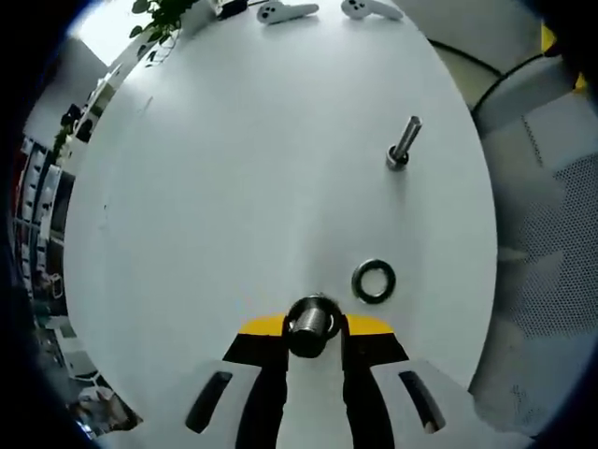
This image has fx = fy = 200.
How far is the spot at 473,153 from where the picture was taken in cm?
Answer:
15.6 cm.
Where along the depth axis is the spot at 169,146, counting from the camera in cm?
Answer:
20.9 cm.
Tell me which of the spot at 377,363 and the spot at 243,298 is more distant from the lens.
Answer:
The spot at 243,298.
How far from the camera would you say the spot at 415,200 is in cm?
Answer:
15.7 cm.
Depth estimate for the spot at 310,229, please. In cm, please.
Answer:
16.5 cm.
